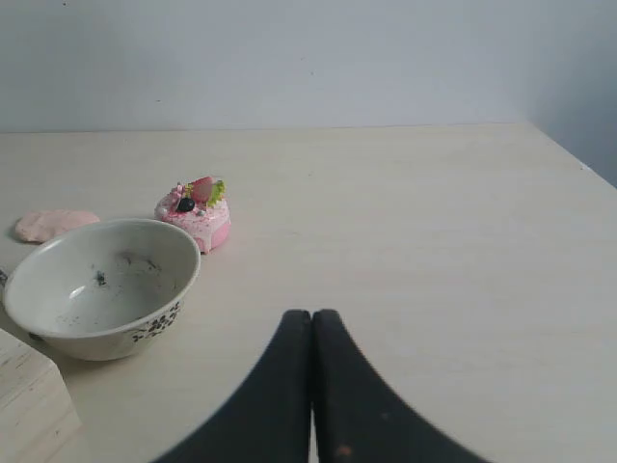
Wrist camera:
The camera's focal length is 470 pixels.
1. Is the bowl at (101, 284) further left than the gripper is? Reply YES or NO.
YES
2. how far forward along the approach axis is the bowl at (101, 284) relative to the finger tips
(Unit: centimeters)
approximately 23.2 cm
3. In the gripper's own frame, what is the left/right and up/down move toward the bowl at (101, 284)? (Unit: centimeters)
left 15.9 cm; down 10.9 cm
